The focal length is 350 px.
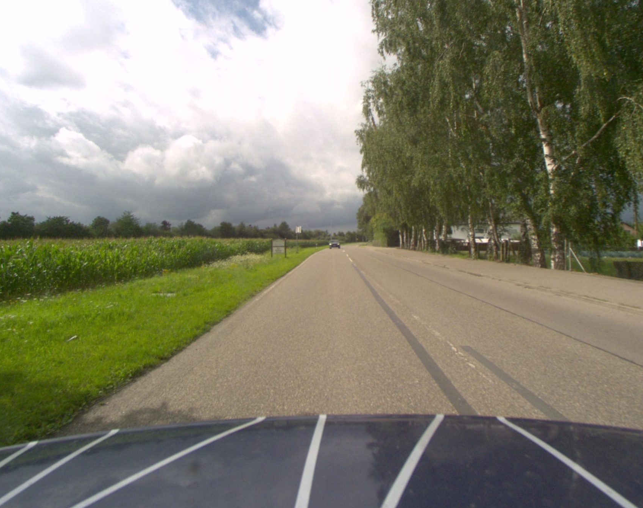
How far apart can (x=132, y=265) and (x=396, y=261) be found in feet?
50.7

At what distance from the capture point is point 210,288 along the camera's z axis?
11273mm

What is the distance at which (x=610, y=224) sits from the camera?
12.9 metres

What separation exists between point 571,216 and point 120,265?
16.9 m

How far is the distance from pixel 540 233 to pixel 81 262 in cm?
1731

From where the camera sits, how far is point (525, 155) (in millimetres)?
13118

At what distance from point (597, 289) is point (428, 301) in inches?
182

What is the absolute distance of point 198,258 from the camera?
71.3ft

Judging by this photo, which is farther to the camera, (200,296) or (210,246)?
(210,246)

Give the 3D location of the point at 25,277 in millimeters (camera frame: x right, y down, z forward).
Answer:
(-9588, 726, 11325)

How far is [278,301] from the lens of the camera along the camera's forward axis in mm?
9468

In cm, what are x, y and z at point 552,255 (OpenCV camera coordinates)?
(914, 5, 1366)

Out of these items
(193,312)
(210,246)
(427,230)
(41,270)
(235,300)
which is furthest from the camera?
(427,230)

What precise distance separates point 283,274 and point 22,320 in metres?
9.85

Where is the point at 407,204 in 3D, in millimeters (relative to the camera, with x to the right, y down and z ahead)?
(6558, -3785, 26223)

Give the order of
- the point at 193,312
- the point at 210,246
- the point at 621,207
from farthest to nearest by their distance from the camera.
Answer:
the point at 210,246, the point at 621,207, the point at 193,312

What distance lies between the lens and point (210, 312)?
7.66 m

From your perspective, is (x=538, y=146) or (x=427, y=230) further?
(x=427, y=230)

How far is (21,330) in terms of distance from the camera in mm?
5728

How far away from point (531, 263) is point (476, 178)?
14.0ft

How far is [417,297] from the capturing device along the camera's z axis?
948 centimetres

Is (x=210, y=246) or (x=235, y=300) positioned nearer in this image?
(x=235, y=300)

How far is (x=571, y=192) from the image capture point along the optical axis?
11.5 m
